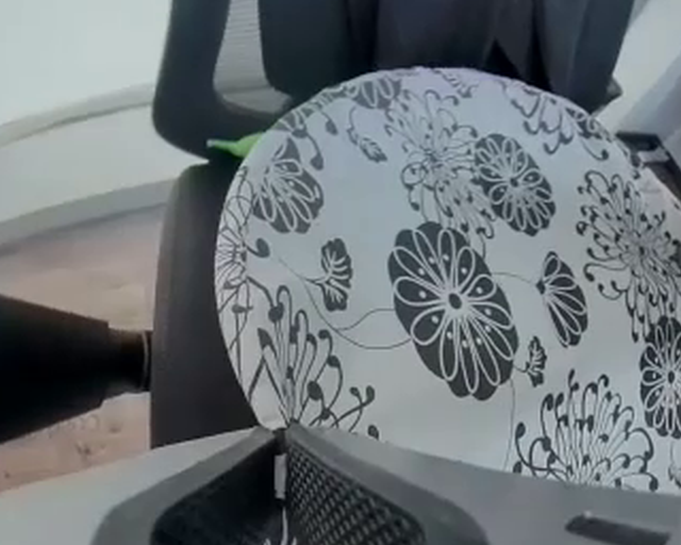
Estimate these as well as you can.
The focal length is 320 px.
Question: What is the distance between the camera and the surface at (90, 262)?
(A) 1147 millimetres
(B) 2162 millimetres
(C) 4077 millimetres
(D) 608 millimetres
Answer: (D) 608 millimetres

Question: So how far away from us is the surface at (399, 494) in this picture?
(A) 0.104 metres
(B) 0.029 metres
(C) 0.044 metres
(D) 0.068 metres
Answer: (D) 0.068 metres

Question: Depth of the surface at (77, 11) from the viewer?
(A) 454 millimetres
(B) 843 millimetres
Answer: (A) 454 millimetres

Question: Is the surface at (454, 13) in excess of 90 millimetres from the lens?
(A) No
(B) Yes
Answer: (B) Yes

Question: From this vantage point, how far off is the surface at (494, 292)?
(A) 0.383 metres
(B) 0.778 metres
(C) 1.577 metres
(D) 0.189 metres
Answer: (D) 0.189 metres

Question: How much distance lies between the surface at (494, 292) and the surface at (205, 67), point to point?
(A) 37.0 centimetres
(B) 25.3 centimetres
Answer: (B) 25.3 centimetres

